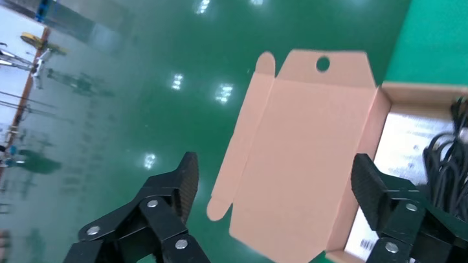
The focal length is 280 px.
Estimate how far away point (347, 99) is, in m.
0.425
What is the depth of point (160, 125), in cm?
75.8
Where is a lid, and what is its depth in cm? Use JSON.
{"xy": [309, 151], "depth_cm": 44.3}
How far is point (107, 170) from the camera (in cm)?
91.8
